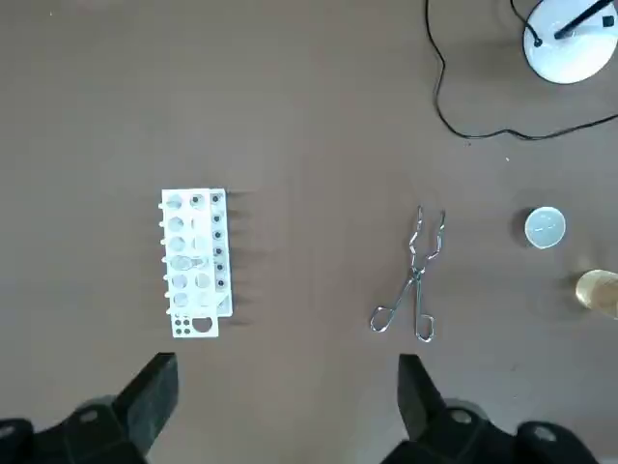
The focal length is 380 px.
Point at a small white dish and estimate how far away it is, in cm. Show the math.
Pixel: (546, 222)
Opposite edges: (524, 228), (565, 228)
Size in pixels = 565 - 524 = 41 px
Real size: about 6.7 cm
Depth = focal length * real size / size in pixels = 380 * 6.7 / 41 = 62.1 cm
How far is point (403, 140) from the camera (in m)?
0.612
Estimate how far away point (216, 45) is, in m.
0.599
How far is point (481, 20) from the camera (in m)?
0.585
